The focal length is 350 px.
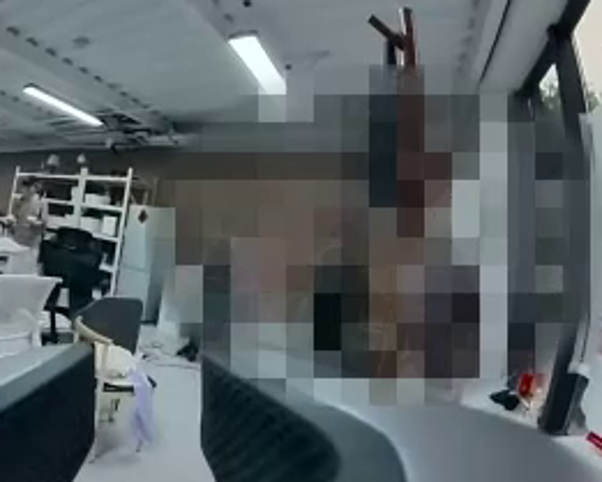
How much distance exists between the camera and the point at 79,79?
10.020ft

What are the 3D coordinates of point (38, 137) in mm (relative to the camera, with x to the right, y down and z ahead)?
(-3877, -1527, 4112)

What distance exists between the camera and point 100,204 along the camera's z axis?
171.99 inches

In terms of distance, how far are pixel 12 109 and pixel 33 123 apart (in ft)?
1.27

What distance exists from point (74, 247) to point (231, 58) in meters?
2.22

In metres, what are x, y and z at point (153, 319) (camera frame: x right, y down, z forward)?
(-1.812, 1.066, 4.260)

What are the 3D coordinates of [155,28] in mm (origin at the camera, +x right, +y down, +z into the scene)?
(-1089, -1763, 2401)

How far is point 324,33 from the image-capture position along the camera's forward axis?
259.9cm

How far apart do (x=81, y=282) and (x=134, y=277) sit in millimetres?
1858

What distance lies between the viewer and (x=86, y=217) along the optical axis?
14.405ft

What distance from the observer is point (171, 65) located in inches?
120.74

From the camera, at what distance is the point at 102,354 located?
1464 mm

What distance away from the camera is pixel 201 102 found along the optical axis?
13.010ft

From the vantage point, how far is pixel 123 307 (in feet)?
6.15

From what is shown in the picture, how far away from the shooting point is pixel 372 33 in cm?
260.4
